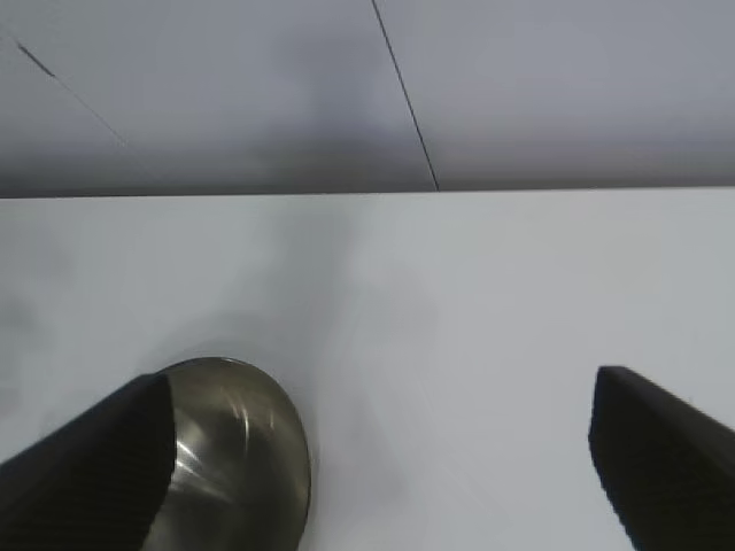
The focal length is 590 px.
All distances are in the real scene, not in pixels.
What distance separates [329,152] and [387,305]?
23.0cm

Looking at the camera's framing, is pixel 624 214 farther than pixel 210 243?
No

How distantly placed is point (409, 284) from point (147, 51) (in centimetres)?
36.0

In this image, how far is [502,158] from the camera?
0.690m

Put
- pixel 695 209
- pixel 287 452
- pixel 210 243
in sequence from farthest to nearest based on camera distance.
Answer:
pixel 210 243 → pixel 695 209 → pixel 287 452

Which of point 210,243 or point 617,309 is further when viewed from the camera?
point 210,243

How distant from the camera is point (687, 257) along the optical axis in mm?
563

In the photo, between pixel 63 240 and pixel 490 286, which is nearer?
pixel 490 286

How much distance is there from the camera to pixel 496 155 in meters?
0.687

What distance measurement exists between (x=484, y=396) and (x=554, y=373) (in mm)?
65

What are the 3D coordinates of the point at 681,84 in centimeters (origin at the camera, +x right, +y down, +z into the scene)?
(28.8, -16.6, 55.3)

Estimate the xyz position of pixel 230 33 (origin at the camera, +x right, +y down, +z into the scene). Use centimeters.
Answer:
(-13.6, -22.1, 57.1)

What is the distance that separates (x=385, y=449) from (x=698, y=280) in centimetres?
32.6

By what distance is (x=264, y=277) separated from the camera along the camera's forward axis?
0.655 metres

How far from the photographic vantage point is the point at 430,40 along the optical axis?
545mm

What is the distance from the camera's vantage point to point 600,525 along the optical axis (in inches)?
17.92

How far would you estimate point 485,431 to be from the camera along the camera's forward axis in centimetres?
51.3

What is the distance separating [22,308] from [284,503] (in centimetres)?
42.4

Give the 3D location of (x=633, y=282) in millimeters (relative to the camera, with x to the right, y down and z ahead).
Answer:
(247, 19, 560)

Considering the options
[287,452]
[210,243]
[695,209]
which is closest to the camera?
[287,452]

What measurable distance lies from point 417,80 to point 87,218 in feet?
1.522

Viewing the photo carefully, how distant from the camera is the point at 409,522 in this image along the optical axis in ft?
1.587

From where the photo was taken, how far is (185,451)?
0.528m
